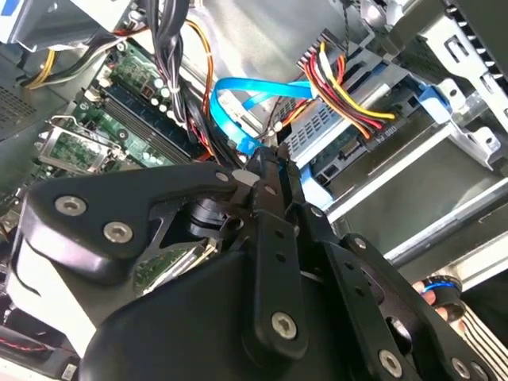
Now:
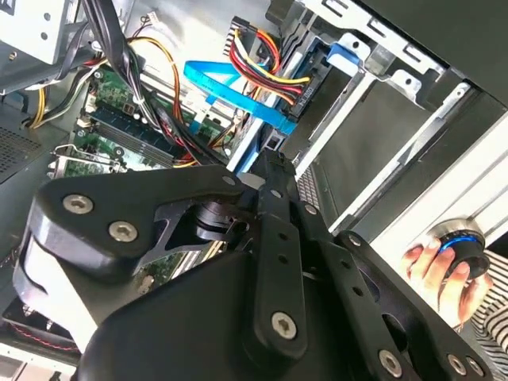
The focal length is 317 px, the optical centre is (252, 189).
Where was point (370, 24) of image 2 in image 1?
[482, 77]
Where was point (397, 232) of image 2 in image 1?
hidden
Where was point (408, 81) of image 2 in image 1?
[488, 140]
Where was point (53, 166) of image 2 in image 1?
[45, 136]
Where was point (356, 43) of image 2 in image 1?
[454, 91]
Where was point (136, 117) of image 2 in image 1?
[154, 102]
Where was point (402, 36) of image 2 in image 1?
[507, 97]
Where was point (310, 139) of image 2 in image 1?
[369, 175]
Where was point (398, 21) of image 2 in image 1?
out of view
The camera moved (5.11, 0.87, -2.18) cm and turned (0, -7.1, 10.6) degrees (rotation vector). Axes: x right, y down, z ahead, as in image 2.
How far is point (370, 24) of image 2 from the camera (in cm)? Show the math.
In image 1: (482, 77)
Lens distortion: small
Without the rotation = (482, 77) rotated by (0, 7.1, -10.6) degrees = (520, 17)
Shift in x = 520 - 370 = 150 px
Pixels from centre = 520 - 252 = 268 px
Depth = (focal length * move right - pixels from centre * move ahead) / shift = (317 * 5.11 - 268 * (-2.18)) / 150 = (1619.87 - (-584.24)) / 150 = 2204.11 / 150 = 14.7 cm
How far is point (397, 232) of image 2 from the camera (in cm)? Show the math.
In image 1: hidden, so can't triangulate
Depth by eye ~ 42.1 cm
